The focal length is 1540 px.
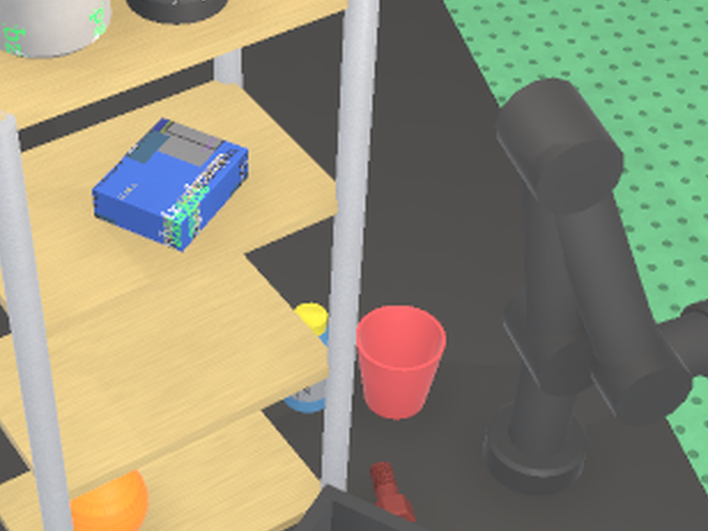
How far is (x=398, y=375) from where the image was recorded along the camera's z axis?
1.35 m

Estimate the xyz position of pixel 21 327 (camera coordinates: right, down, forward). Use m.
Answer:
(-0.208, 0.039, 0.959)

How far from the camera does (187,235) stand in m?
1.04

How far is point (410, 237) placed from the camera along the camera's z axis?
1.58 meters

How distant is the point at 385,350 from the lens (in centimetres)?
142.5

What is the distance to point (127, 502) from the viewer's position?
123.8 cm

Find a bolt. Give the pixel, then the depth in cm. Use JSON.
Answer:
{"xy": [389, 493], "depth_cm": 131.4}

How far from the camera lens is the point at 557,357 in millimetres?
1229

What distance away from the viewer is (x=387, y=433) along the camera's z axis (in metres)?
1.40

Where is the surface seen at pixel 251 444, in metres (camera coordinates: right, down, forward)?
(-0.091, 0.159, 1.364)

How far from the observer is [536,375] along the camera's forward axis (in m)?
1.24
